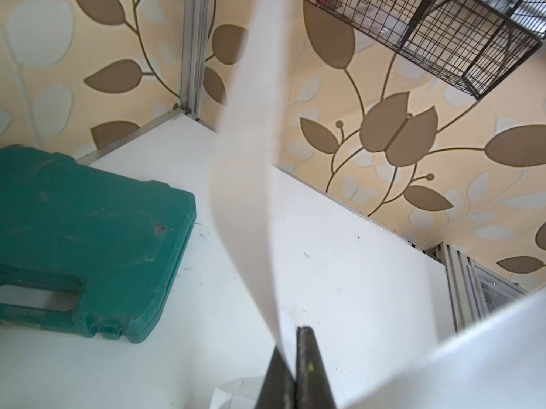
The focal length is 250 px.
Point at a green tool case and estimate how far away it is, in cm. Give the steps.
Pixel: (50, 223)
Endpoints: (53, 330), (74, 161)
Size in pixels = √((74 - 53)² + (330 - 161)²) = 170 px
True size ≈ 19.9 cm
Distance = focal length · true size / size in pixels = 250 · 19.9 / 170 = 29.3 cm
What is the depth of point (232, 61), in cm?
55.4
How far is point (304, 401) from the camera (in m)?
0.061
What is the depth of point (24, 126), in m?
0.327
